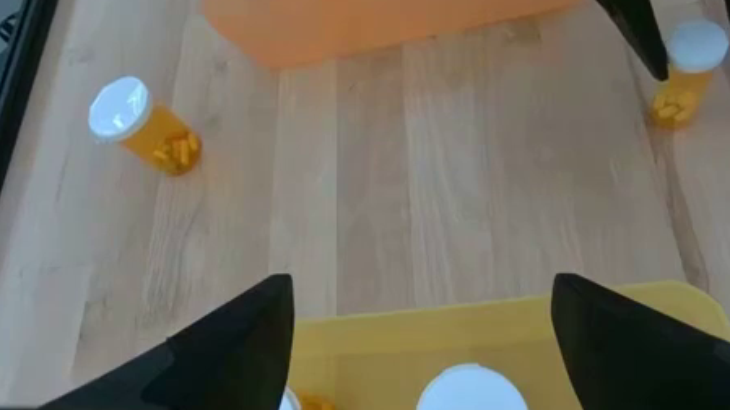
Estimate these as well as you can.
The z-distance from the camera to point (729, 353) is 6.9 cm.
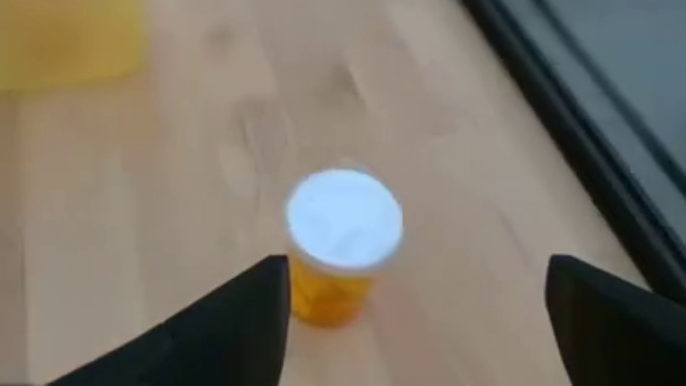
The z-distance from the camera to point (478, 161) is 32.0 cm.
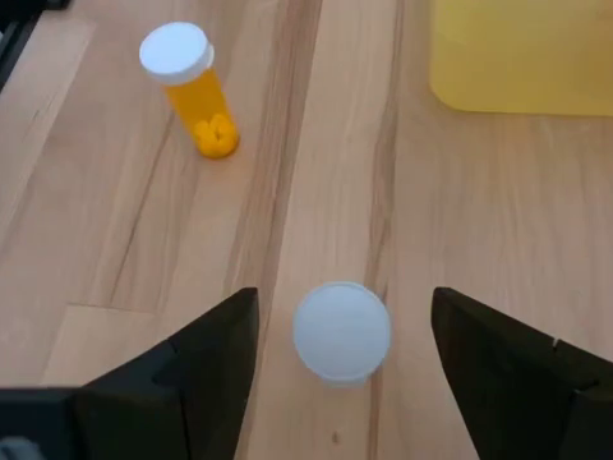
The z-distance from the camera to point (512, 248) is 17.2 cm.
